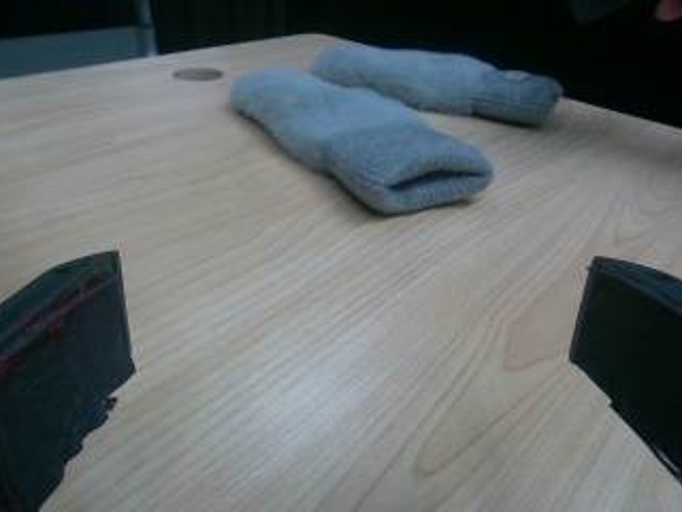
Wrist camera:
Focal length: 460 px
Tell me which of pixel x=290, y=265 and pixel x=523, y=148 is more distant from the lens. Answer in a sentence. Checking pixel x=290, y=265 against pixel x=523, y=148, the farther from the camera turns out to be pixel x=523, y=148.
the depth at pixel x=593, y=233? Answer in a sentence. Seen from the camera, pixel x=593, y=233 lies at a depth of 10.4 in.
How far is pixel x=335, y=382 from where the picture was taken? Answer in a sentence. Pixel x=335, y=382 appears at a camera distance of 6.4 in.
